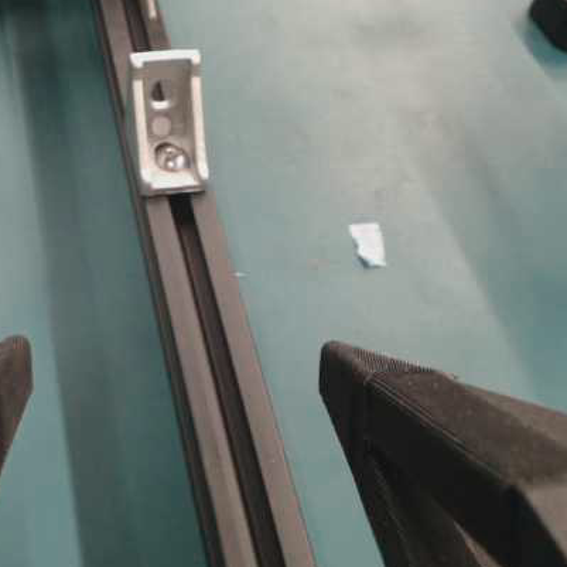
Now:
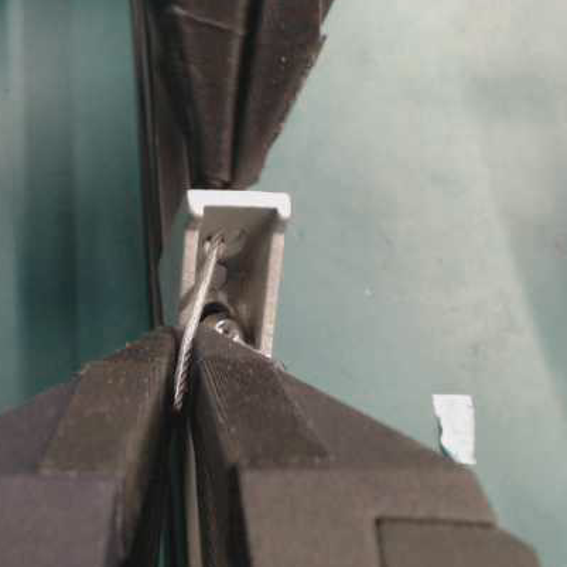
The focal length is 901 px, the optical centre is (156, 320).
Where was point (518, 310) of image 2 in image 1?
[409, 167]
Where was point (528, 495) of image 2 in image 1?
[430, 280]
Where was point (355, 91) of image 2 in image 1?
[267, 45]
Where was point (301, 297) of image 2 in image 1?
[242, 175]
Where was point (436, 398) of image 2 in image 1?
[352, 226]
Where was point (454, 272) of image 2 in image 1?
[356, 148]
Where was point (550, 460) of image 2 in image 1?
[445, 257]
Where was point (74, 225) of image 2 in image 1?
[69, 148]
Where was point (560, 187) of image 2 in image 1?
[433, 87]
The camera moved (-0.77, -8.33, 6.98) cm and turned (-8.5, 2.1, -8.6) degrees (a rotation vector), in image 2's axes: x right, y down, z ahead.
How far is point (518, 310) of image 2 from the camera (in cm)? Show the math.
Same point in image 1: (409, 167)
Lens distortion: small
With the camera's turn undone = (409, 167) rotated by (8.5, -2.1, 8.6) degrees = (412, 66)
Shift in y = 66 - 310 = -244 px
Pixels from centre = 66 - 320 = -254 px
Depth = (focal length * move down - pixels from centre * move ahead) / shift = (901 * (-8.33) - (-254) * 6.98) / (-244) = (-7505.33 - (-1772.92)) / (-244) = -5732.41 / (-244) = 23.5 cm
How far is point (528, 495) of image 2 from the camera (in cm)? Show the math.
Same point in image 1: (430, 280)
Lens distortion: small
With the camera's turn undone = (430, 280) rotated by (8.5, -2.1, 8.6) degrees = (411, 185)
Shift in y = 185 - 495 = -310 px
Pixels from centre = 185 - 320 = -135 px
Depth = (focal length * move down - pixels from centre * move ahead) / shift = (901 * (-8.33) - (-135) * 6.98) / (-310) = (-7505.33 - (-942.3)) / (-310) = -6563.03 / (-310) = 21.2 cm
